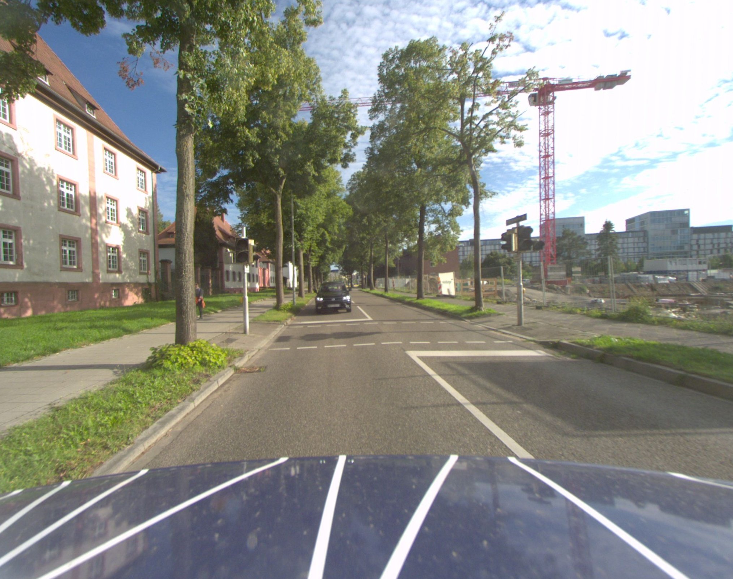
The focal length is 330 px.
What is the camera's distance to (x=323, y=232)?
44286 mm

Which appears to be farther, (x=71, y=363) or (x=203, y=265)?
(x=203, y=265)

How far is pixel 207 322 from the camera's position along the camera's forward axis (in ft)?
43.5

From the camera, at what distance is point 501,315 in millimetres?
13565

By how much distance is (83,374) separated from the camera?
5.64m

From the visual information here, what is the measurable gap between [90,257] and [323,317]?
1565cm

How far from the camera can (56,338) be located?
8016 millimetres

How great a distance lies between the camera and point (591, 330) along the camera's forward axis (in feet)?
31.6

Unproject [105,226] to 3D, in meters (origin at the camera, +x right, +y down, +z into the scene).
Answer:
(-17.28, -4.16, 20.57)

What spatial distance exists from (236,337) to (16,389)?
5183mm

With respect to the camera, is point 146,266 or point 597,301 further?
point 597,301

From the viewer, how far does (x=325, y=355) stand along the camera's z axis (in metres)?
7.80

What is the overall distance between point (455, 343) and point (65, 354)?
31.0 ft

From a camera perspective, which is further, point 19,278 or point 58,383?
point 19,278

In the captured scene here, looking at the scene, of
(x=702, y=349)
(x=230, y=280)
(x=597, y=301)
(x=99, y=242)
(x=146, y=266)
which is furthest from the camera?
(x=230, y=280)

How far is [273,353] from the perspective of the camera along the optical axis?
8.35 m

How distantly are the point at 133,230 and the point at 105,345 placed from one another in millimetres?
19686

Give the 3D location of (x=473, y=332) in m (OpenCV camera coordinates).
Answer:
(3.37, 1.38, 10.79)

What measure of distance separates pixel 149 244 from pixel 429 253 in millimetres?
22430

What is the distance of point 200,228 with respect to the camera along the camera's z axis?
3980cm

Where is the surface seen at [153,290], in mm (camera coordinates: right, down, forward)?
(-17794, 77, 26264)

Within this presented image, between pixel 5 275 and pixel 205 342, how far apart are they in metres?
13.1

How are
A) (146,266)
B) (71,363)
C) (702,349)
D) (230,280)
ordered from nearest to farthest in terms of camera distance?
(71,363) → (702,349) → (146,266) → (230,280)
